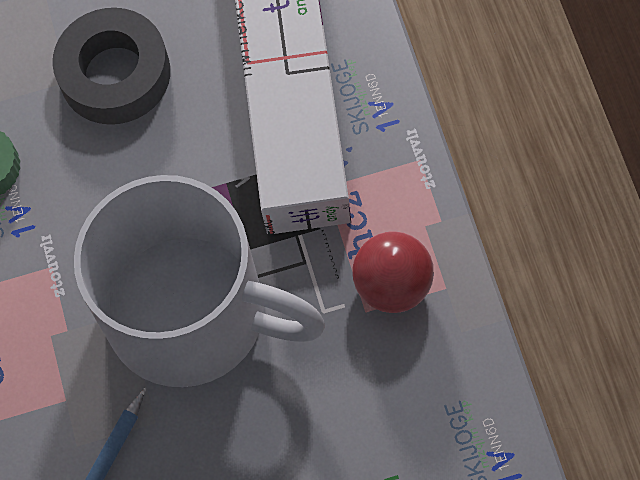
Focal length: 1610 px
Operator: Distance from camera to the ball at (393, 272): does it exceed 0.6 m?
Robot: yes
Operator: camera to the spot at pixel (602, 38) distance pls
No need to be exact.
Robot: 1.74 m
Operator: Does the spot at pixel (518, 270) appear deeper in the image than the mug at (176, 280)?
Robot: yes
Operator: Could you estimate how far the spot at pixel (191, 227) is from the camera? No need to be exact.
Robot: 0.80 m
